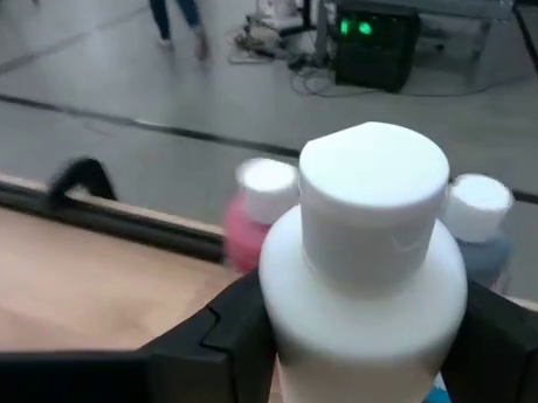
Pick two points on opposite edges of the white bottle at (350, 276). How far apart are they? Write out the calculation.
True size ≈ 4.6 cm
Edge pixels: (262, 291), (462, 259)
Size in the image = sqrt((462 - 262)^2 + (291 - 259)^2) = 203 px
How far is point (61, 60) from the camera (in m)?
2.78
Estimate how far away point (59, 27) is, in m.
3.28
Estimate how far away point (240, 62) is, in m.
2.93
